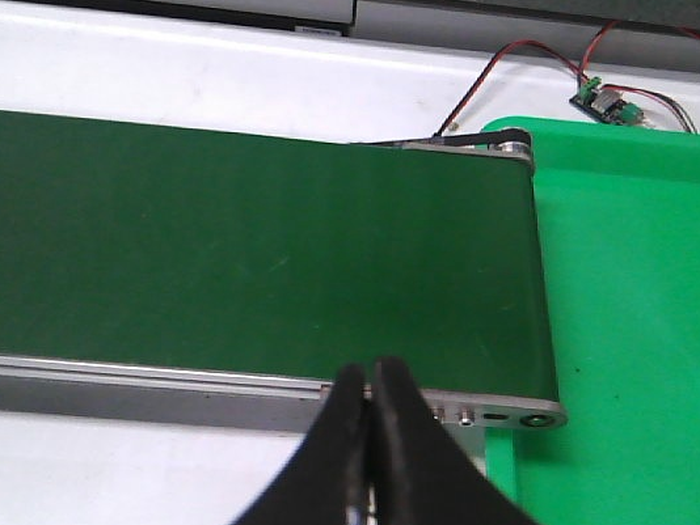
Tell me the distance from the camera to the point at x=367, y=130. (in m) 0.47 metres
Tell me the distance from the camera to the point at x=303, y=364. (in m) 0.30 metres
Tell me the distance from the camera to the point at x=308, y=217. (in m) 0.34 metres
